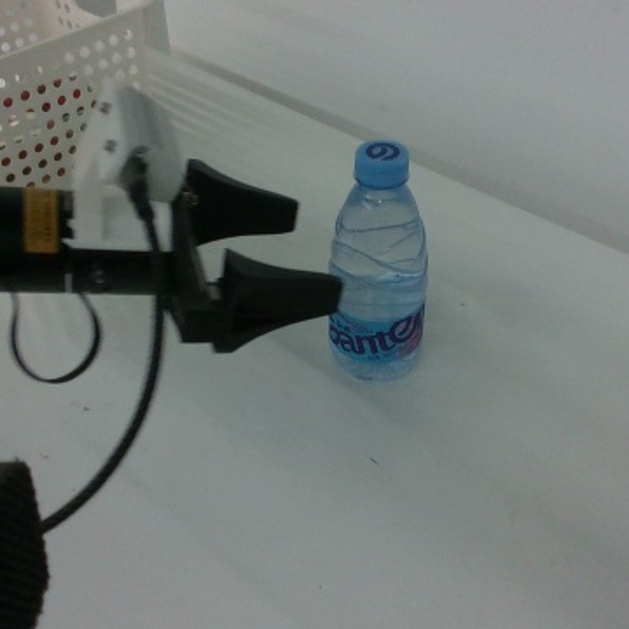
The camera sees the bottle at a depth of 18.6 inches.
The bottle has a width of 2.4 inches.
